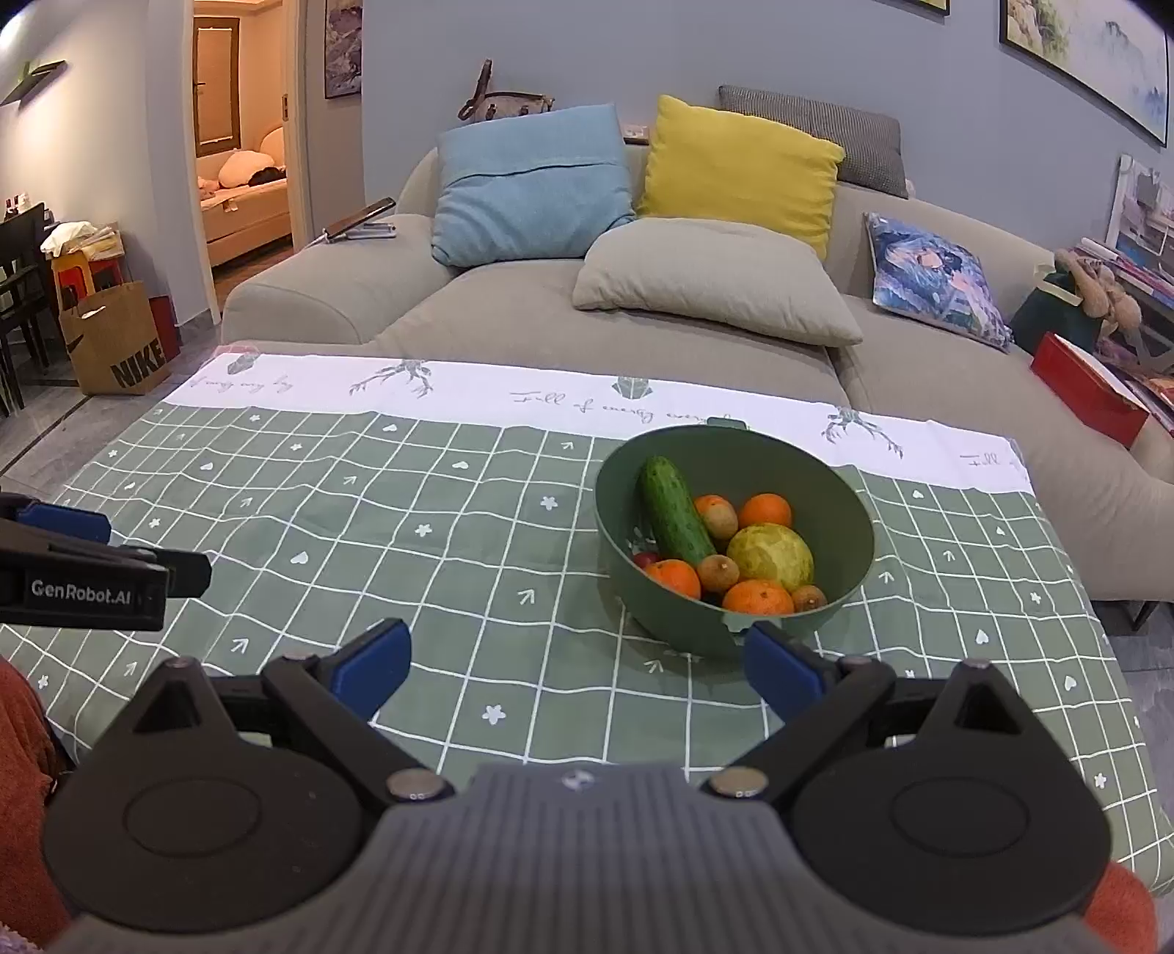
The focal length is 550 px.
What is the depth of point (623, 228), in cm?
93.6
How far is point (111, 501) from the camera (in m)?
0.435
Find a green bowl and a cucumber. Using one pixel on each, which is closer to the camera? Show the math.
Green bowl: pixel (735, 461), depth ≈ 43.2 cm
Cucumber: pixel (679, 528), depth ≈ 37.6 cm
Compare the depths: 37.6 < 43.2
Closer: cucumber
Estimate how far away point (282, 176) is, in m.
3.222
